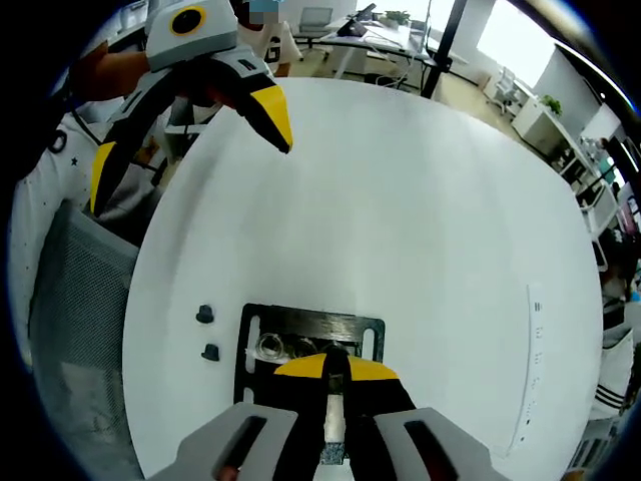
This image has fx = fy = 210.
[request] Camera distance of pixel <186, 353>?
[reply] That's 17.0 cm.
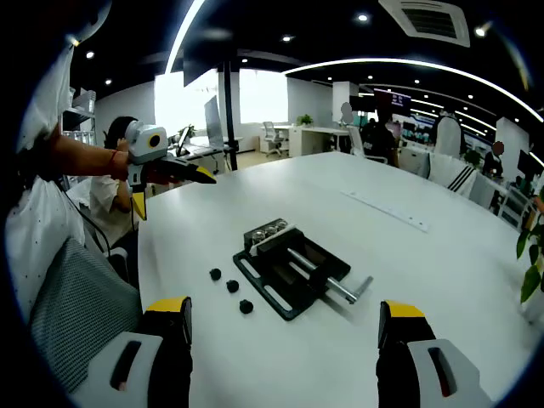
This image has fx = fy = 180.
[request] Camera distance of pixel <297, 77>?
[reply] That's 447.7 cm.
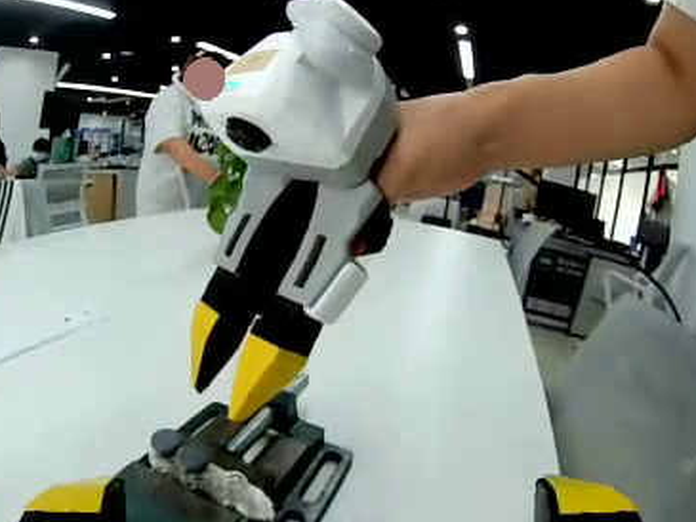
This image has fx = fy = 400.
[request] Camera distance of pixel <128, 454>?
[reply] That's 25.3 cm.
